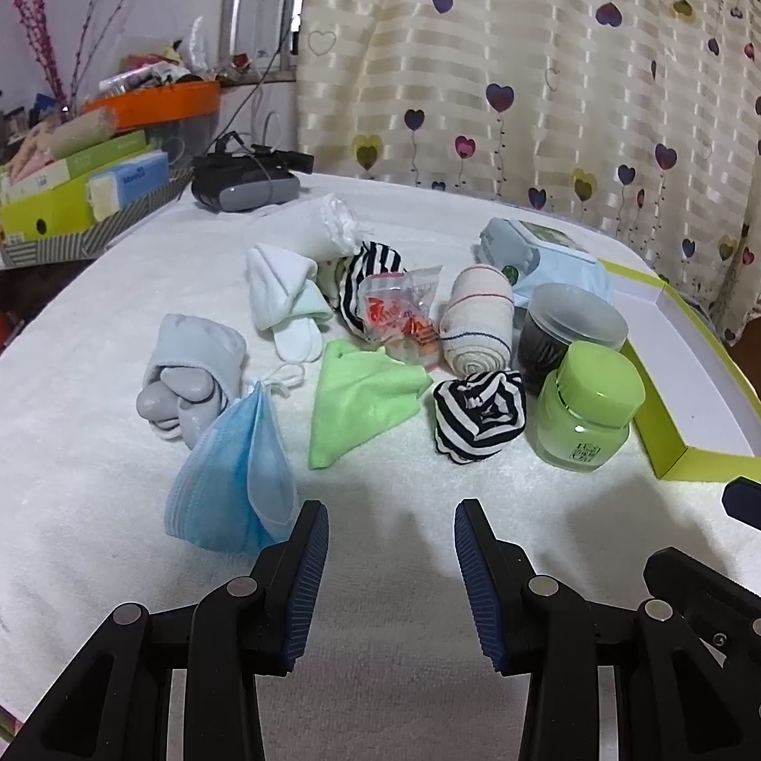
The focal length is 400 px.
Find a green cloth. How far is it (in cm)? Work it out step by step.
Location: (366, 393)
Edge pixels: (314, 401), (403, 421)
Apparent size = √((403 − 314)² + (421 − 401)²) = 91 px
True size ≈ 5.0 cm
Depth = focal length × true size / apparent size = 400 × 5.0 / 91 = 22.0 cm
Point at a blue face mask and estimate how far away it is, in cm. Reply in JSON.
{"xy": [234, 492], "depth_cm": 14.8}
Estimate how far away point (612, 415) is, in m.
0.178
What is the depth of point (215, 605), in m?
0.070
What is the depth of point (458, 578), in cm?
16.2
